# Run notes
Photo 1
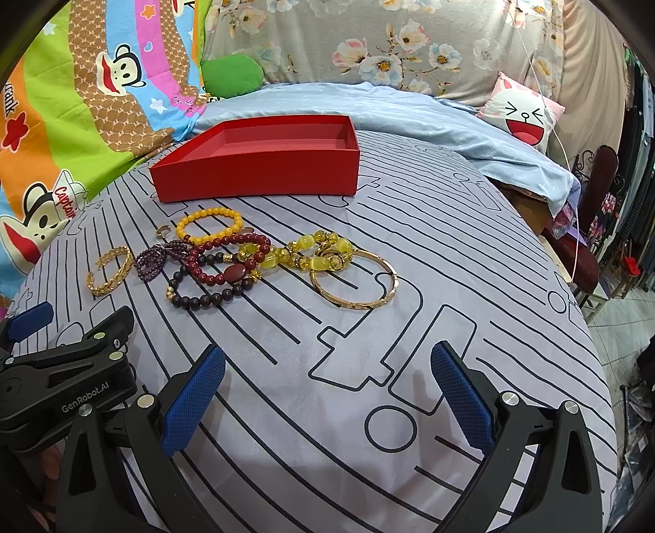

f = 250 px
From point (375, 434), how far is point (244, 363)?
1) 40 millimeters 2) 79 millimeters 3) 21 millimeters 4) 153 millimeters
2
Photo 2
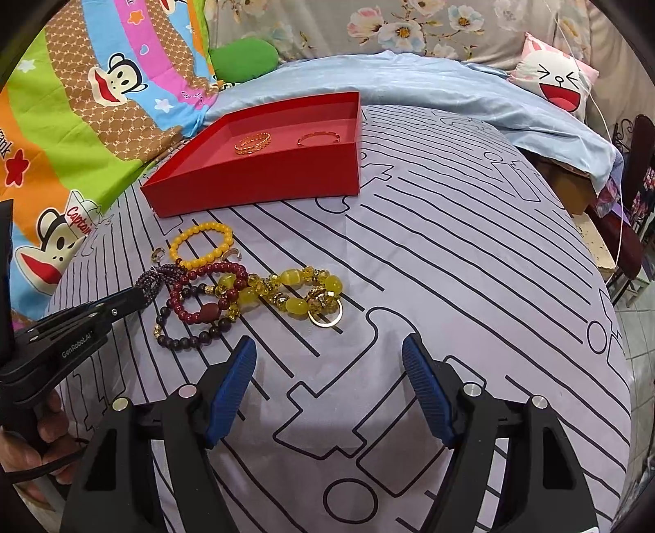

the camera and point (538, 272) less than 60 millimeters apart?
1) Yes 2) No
2
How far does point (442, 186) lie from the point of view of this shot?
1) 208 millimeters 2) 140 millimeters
1
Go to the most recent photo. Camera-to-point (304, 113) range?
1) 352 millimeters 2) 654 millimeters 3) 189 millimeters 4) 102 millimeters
1
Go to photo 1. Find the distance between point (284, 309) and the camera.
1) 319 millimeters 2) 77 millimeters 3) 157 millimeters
3
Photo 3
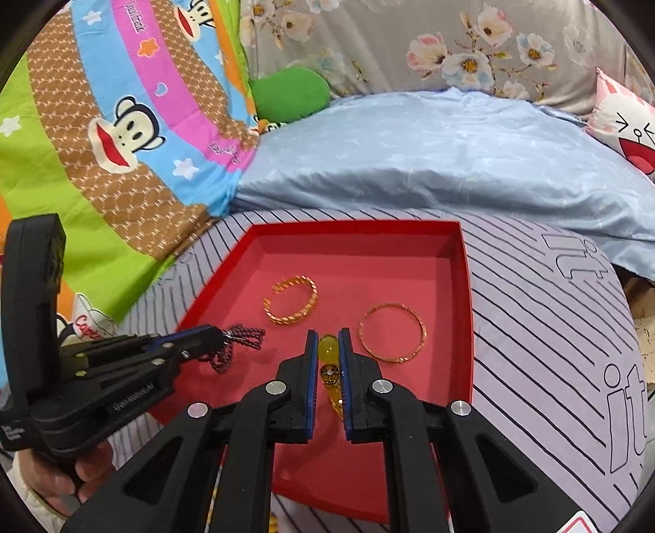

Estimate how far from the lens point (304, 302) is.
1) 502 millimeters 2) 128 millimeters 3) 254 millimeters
3
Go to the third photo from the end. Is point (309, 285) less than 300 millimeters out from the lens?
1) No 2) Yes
2
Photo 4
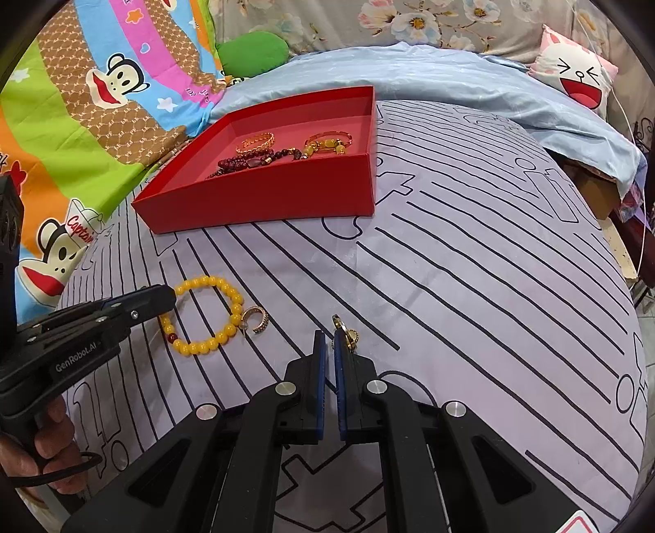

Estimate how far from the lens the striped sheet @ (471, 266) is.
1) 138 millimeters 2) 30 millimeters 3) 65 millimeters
1
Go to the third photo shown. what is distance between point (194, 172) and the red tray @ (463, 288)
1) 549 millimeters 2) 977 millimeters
1
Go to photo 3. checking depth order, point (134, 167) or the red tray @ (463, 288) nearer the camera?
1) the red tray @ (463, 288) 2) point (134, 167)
1
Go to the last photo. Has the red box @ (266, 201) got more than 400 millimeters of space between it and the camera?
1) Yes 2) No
2
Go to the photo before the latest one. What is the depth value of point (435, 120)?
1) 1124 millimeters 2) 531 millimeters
2
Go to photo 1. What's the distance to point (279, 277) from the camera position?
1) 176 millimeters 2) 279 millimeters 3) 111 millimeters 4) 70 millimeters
1
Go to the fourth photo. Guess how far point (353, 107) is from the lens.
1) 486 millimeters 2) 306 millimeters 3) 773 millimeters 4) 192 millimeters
2
